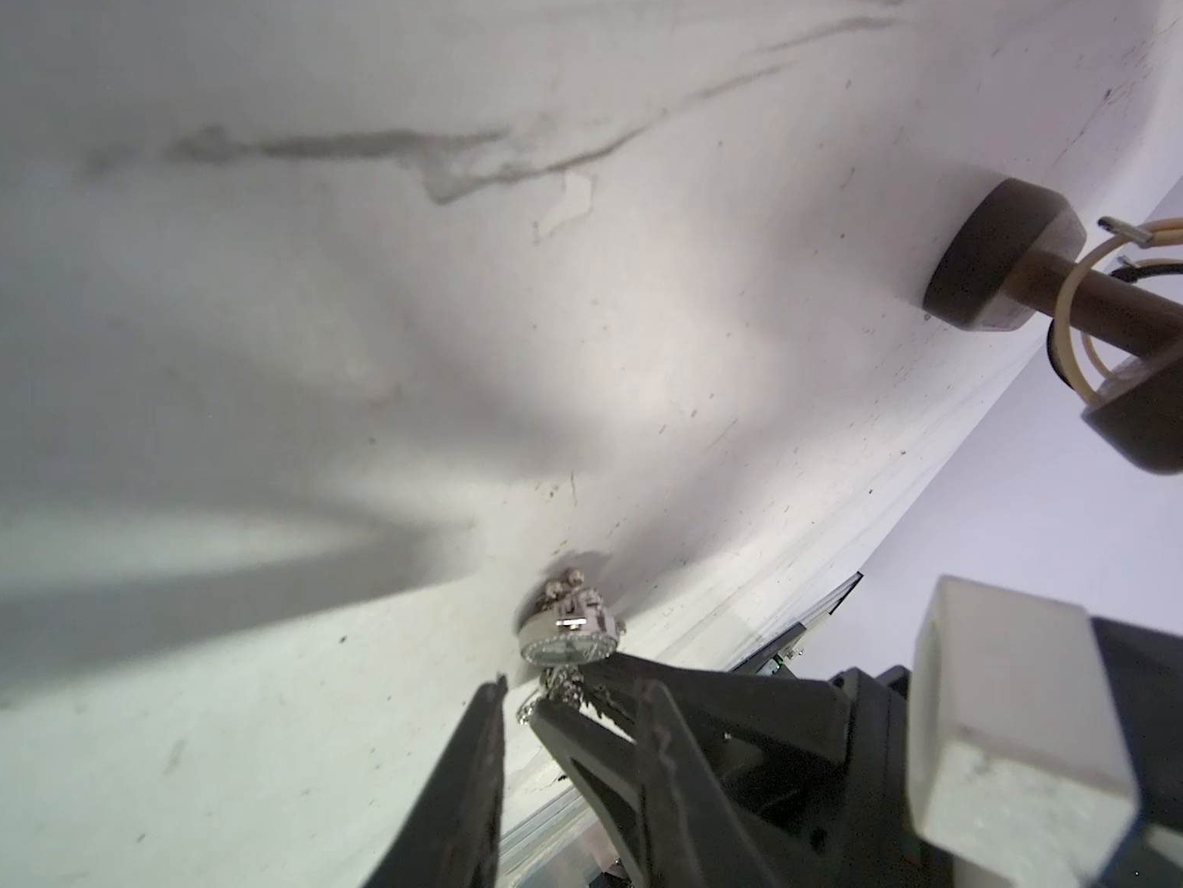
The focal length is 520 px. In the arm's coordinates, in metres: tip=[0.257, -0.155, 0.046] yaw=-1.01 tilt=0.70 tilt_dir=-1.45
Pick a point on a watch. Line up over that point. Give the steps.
Watch: at (566, 642)
Spot straight below the gripper: (488, 577)
Offset right in the picture: about 0.013 m
Offset up in the picture: about -0.028 m
Picture right, in the arm's axes = (cos(yaw), sin(yaw)) = (cos(-1.01), sin(-1.01)) = (0.532, -0.847)
Picture up, in the arm's axes = (-sin(yaw), cos(yaw)) = (0.847, 0.532)
Move = offset right * picture right + offset up * picture up = 0.013 * (0.532, -0.847) + (-0.028) * (0.847, 0.532) = (-0.017, -0.026) m
Target = tip + move = (0.257, -0.155) + (-0.017, -0.026) = (0.240, -0.181) m
Distance to move = sqrt((-0.017)^2 + (-0.026)^2) = 0.031 m
Lined up before moving (within 0.02 m)? 0.031 >= 0.02, so no
